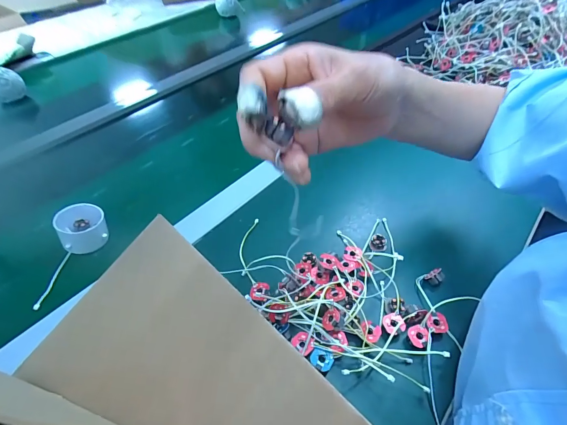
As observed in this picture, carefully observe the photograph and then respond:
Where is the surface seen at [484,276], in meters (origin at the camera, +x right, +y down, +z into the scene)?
(0.243, 0.077, 0.390)

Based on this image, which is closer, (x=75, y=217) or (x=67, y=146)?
(x=75, y=217)

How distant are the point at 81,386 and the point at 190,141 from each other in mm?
372

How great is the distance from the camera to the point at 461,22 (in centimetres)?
64.9

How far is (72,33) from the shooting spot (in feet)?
3.570

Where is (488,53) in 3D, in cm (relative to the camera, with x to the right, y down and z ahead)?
(37.0, -28.6, 58.1)

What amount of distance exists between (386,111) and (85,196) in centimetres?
42.8

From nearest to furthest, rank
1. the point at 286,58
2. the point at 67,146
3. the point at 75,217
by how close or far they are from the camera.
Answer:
the point at 286,58 < the point at 75,217 < the point at 67,146

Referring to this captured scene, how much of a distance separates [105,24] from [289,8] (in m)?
0.656

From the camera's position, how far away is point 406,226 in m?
0.424

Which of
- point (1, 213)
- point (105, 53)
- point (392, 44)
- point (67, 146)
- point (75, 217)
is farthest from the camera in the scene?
point (105, 53)

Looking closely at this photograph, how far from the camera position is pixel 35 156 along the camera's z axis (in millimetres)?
502

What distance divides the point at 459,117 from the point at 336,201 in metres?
0.179

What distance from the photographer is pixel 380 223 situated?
15.62 inches

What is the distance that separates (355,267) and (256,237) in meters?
0.127

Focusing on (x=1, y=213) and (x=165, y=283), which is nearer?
(x=165, y=283)

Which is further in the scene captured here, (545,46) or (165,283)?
(545,46)

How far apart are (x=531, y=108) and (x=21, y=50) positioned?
99.5cm

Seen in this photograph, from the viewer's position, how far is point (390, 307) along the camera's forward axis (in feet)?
1.065

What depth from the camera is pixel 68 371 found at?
0.262 m

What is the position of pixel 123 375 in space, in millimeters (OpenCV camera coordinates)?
(-119, 122, 240)

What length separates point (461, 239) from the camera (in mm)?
404

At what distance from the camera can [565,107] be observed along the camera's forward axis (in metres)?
0.247
